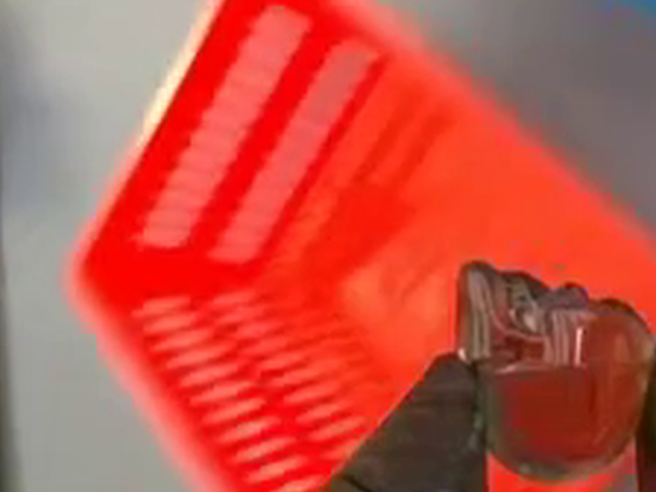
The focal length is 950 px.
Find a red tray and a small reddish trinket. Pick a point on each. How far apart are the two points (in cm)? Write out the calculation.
Red tray: pixel (303, 226), depth ~ 28.8 cm
Small reddish trinket: pixel (554, 370), depth ~ 9.5 cm
Gap in the image plane ~ 6.1 cm
Depth gap = 28.8 - 9.5 = 19.3 cm
Total distance = sqrt(gap in the image plane**2 + depth gap**2) = sqrt(6.1**2 + 19.3**2) = 20.2 cm
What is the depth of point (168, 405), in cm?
23.5
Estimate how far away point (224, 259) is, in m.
0.281
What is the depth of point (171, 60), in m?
0.338
